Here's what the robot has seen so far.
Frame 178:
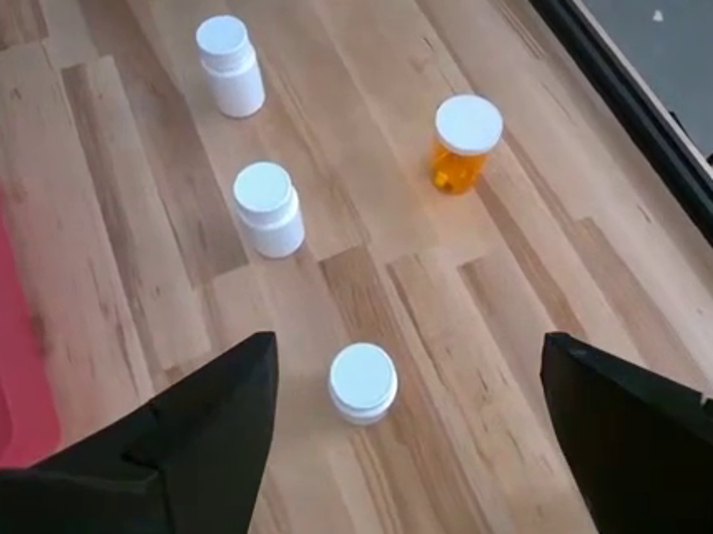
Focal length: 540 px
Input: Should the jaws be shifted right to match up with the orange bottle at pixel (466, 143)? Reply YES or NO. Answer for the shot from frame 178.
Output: YES.
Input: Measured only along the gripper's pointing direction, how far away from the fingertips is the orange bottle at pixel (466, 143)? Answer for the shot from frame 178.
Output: 26.2 centimeters.
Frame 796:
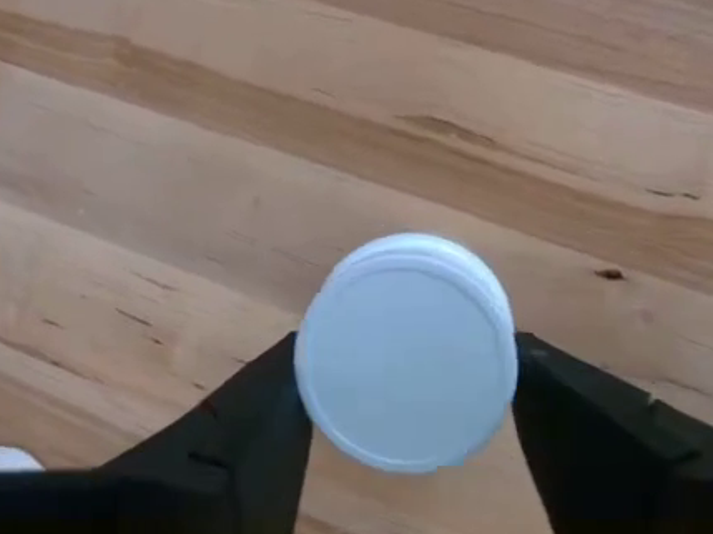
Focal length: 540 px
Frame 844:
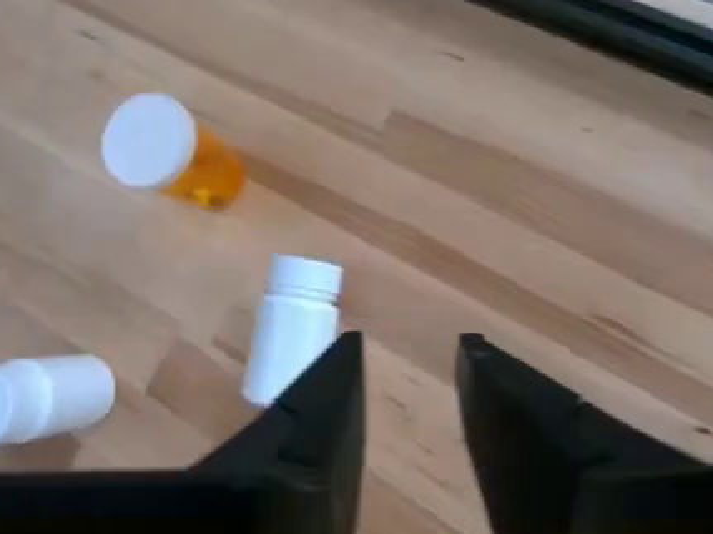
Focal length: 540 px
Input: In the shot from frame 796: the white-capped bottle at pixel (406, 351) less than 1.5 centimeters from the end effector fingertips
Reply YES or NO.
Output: NO.
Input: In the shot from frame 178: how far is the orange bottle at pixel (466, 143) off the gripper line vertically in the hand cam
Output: Up 0.2 centimeters.
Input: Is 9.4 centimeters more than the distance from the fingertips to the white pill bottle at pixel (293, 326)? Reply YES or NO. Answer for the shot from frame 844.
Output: NO.
